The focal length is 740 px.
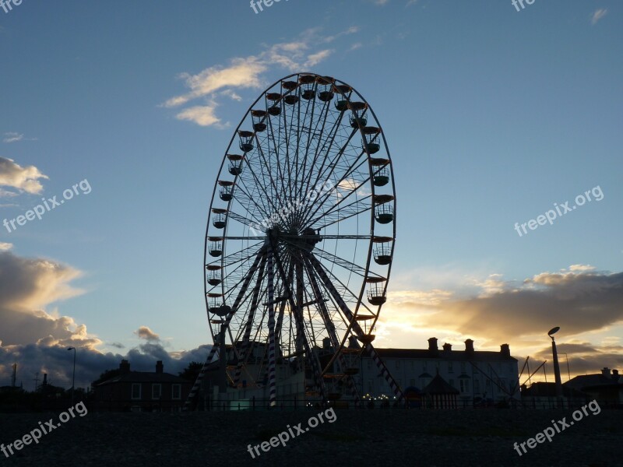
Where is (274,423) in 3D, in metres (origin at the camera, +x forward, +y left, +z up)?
(35.28, 1.75, -8.99)

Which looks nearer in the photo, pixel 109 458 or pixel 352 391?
pixel 109 458

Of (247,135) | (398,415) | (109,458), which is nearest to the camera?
(109,458)

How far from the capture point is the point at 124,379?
232ft

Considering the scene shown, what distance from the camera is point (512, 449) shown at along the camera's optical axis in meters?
34.2

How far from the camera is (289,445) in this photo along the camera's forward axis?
31312 millimetres

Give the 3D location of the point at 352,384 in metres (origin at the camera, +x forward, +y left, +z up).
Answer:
(49.03, -2.70, -9.98)

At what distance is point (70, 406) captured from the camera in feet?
119

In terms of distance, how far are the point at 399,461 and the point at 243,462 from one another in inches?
247

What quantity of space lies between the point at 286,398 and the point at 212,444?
18998mm

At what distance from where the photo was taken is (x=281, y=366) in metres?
52.8

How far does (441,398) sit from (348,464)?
33.2 metres

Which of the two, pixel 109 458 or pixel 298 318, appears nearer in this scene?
pixel 109 458

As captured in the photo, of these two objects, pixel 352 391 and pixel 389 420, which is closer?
pixel 389 420

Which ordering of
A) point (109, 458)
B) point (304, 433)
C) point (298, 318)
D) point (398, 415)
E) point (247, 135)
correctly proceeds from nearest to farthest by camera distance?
point (109, 458) → point (304, 433) → point (398, 415) → point (298, 318) → point (247, 135)

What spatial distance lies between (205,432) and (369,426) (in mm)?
8665

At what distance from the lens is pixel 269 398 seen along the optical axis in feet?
146

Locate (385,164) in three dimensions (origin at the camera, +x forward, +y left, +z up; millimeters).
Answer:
(46562, -4656, 4314)

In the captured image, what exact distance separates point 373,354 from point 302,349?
4724 millimetres

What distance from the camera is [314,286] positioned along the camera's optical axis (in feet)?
151

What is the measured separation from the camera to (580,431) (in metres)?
41.9

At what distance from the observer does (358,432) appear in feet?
115

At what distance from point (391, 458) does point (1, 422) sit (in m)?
16.2
